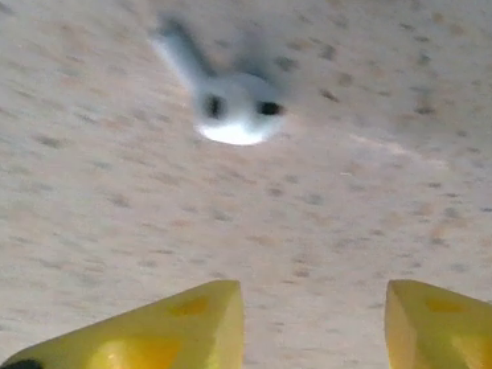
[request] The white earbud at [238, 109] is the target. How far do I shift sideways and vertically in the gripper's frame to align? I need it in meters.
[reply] left: 0.016 meters, up: 0.024 meters
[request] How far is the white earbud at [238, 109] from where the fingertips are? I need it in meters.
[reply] 0.043 meters
